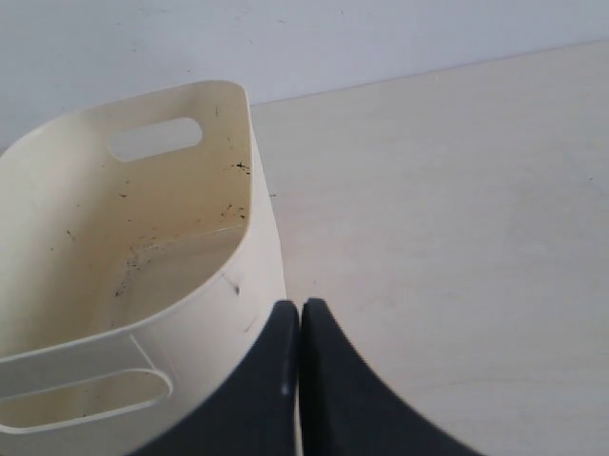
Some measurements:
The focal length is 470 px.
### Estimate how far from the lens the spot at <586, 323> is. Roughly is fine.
I'd estimate 30 centimeters.

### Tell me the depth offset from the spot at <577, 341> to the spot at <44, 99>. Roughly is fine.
Something like 42 centimeters.

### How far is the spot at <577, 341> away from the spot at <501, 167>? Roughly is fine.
Somewhere around 20 centimeters.

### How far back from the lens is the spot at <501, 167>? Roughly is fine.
Its depth is about 45 centimeters.

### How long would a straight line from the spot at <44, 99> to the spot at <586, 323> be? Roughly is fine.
Around 75 centimeters.

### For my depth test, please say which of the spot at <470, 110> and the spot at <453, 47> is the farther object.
The spot at <453, 47>, I'd say.

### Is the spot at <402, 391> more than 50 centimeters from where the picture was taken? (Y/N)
N

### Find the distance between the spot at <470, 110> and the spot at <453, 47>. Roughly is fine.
The distance is about 14 centimeters.

